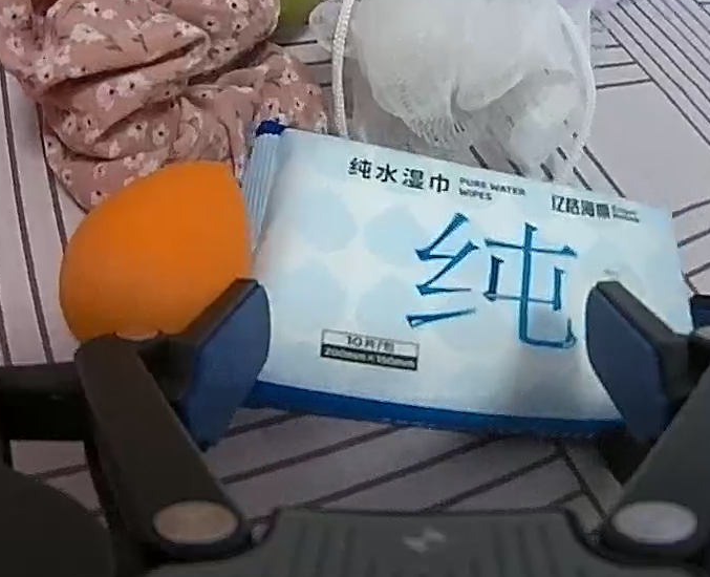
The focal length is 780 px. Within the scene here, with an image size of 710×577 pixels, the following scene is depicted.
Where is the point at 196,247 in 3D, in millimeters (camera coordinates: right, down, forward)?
(-32, -8, 156)

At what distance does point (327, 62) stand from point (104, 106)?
10.0 cm

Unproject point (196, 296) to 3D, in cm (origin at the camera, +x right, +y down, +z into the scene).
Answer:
(-3.1, 0.2, 15.1)

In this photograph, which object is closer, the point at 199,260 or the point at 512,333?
the point at 199,260

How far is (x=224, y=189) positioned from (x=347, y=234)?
0.03 m

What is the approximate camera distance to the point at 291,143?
7.93 inches

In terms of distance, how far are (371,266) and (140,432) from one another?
105 millimetres

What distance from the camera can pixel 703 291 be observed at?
0.23 m

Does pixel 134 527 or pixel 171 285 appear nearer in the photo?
pixel 134 527

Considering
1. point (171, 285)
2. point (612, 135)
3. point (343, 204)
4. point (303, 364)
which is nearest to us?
point (171, 285)

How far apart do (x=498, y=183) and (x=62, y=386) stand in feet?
0.44

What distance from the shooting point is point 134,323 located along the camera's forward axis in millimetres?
150

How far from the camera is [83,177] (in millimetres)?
182

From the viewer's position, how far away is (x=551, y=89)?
0.671 feet

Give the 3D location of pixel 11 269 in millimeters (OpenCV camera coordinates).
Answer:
(-86, -1, 184)

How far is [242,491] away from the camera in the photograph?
0.17 meters

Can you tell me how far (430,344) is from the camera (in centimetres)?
17.7

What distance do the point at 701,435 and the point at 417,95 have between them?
0.452 ft

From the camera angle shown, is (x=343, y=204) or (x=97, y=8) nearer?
(x=97, y=8)

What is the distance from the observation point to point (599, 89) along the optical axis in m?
0.28

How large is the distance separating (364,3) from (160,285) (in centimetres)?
9.6

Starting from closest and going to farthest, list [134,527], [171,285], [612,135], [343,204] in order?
[134,527], [171,285], [343,204], [612,135]

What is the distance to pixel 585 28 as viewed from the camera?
222mm
